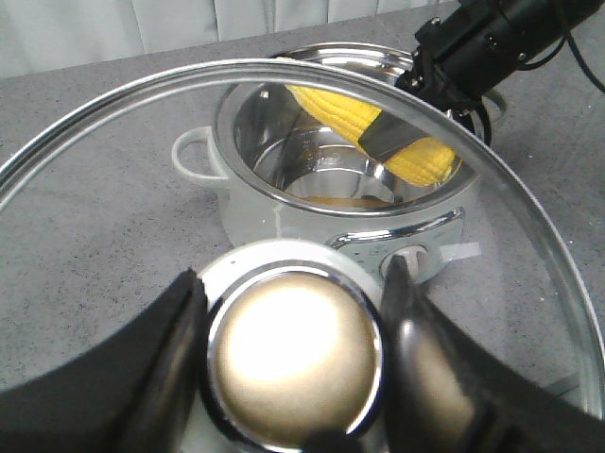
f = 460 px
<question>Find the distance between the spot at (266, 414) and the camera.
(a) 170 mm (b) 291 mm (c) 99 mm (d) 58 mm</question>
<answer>(c) 99 mm</answer>
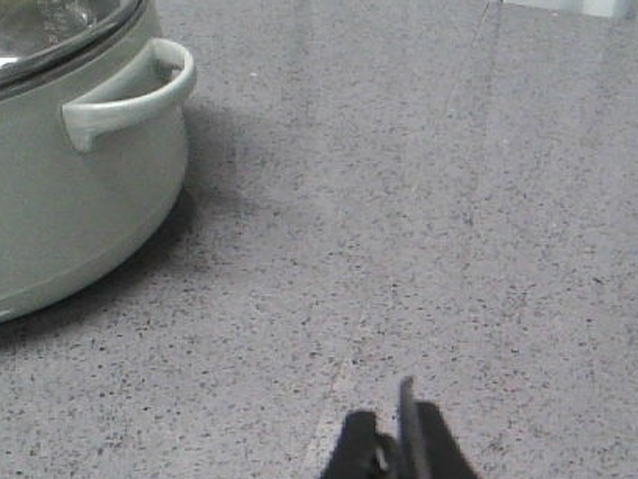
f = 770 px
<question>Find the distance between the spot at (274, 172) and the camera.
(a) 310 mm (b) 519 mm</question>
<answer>(b) 519 mm</answer>
